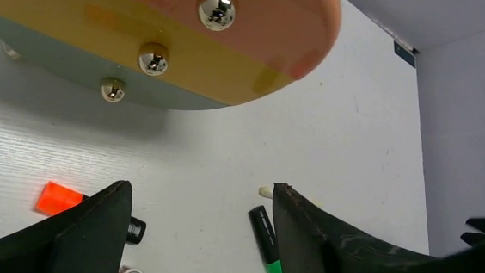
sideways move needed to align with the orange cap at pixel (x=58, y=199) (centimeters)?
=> left: 13.3cm
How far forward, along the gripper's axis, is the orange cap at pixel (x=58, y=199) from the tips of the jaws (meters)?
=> roughly 0.074m
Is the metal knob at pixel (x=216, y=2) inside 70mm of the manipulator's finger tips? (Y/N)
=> N
